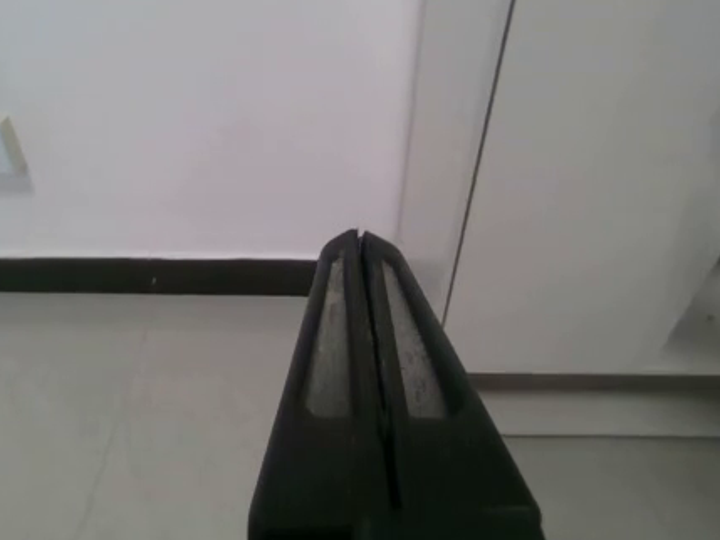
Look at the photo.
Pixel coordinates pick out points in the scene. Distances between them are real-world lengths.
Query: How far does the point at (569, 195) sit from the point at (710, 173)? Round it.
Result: 11 centimetres
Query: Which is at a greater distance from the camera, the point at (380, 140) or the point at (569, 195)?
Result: The point at (380, 140)
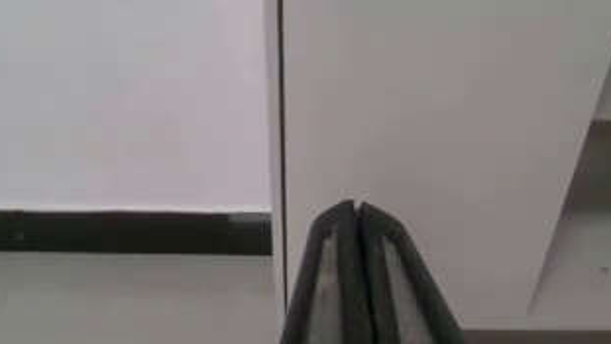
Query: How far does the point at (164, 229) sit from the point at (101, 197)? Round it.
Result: 9 centimetres
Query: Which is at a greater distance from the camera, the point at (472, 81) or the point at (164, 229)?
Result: The point at (164, 229)
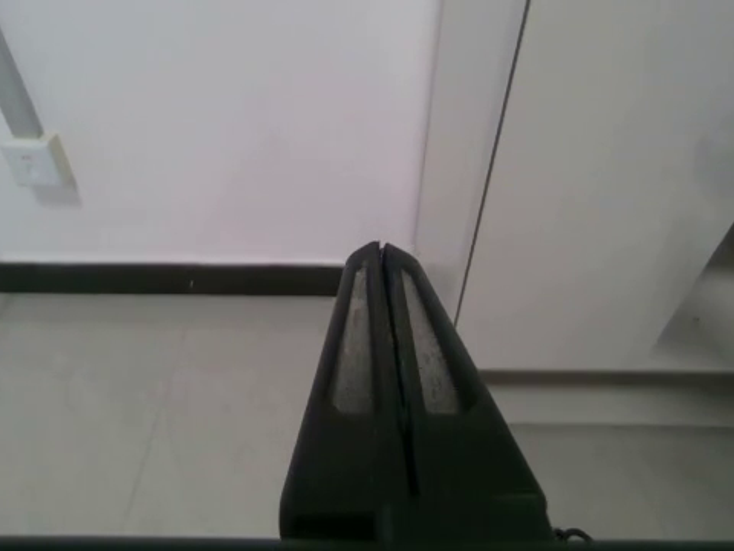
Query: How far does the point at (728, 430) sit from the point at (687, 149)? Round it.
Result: 50 centimetres
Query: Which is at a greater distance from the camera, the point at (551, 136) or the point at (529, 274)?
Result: The point at (529, 274)
